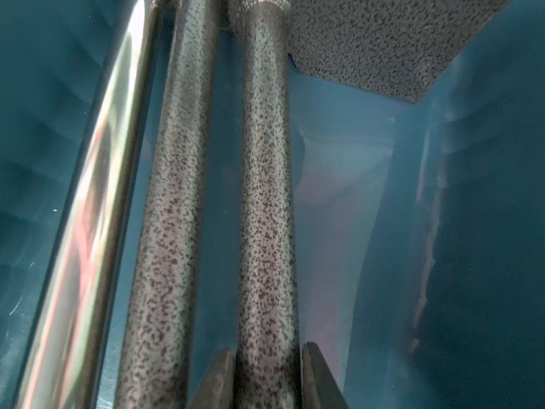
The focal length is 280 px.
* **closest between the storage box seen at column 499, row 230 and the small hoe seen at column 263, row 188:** The small hoe
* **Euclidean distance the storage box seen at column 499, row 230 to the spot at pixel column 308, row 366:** 12.0cm
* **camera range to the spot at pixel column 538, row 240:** 12.2cm
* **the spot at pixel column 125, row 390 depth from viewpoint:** 7.8cm
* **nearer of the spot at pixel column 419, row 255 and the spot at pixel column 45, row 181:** The spot at pixel column 45, row 181
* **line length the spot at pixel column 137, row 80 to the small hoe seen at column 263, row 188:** 7.7cm
